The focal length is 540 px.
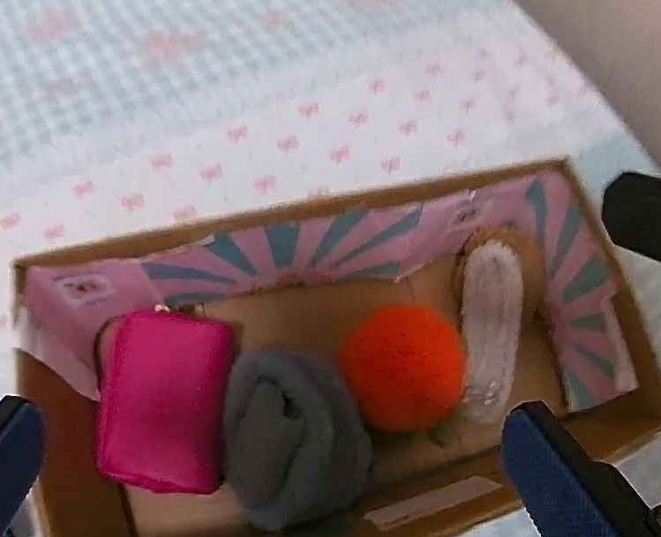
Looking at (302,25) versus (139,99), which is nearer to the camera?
(139,99)

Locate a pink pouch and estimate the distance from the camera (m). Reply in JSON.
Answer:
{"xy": [166, 405], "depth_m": 0.269}

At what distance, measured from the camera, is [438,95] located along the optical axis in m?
0.43

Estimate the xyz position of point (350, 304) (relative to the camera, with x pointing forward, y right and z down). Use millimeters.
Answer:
(344, 13, 23)

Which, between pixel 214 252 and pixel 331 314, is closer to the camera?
pixel 214 252

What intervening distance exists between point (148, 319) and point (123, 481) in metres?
0.09

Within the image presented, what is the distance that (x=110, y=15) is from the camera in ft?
1.37

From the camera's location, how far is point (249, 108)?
40.3 centimetres

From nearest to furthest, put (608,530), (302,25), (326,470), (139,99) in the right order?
1. (608,530)
2. (326,470)
3. (139,99)
4. (302,25)

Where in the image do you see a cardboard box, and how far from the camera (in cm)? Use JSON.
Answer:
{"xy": [460, 525], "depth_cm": 21.1}

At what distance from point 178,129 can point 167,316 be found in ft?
0.55

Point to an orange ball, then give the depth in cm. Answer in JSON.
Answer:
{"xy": [400, 365], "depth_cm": 28.4}

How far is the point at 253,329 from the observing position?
1.082 feet

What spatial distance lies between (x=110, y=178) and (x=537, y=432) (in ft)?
1.14

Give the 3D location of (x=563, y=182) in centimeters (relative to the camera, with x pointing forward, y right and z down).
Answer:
(29.7, 13.7, -4.9)

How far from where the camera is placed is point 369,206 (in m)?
0.28

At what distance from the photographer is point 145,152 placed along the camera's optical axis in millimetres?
377

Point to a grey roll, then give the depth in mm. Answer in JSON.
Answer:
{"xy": [289, 446], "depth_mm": 239}

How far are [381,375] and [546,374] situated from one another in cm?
12.9

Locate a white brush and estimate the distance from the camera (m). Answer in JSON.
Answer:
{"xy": [491, 318], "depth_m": 0.318}

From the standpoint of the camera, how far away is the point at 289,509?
0.805 feet

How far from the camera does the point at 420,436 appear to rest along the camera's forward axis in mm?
318
